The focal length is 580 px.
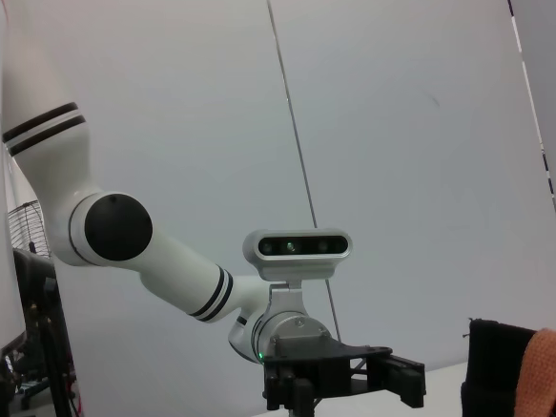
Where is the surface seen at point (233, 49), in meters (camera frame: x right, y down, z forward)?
(-0.068, -0.244, 0.887)

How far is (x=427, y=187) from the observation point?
0.909 m

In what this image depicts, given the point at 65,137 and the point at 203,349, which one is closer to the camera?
the point at 65,137

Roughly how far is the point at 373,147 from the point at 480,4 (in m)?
0.291

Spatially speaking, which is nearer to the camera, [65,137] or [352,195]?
[65,137]

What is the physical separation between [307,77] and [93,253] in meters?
0.499

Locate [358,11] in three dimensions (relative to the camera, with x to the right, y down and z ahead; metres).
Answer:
(0.126, -0.308, 0.906)

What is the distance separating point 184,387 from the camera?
86.4 centimetres

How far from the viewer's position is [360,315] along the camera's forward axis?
0.900 m

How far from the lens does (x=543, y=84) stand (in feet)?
2.929

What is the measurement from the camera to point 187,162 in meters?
0.878

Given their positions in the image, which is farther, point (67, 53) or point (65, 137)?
point (67, 53)

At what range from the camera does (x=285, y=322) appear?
1.776 feet

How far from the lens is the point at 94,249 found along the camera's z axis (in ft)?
1.671

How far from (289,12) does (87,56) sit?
0.310 meters

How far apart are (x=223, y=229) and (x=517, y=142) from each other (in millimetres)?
488

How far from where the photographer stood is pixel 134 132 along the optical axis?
87.0 cm

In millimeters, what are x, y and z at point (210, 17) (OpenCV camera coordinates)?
(-102, -290, 884)

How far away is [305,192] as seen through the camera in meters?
0.893

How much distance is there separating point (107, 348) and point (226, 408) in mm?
196

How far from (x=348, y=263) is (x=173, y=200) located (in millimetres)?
286
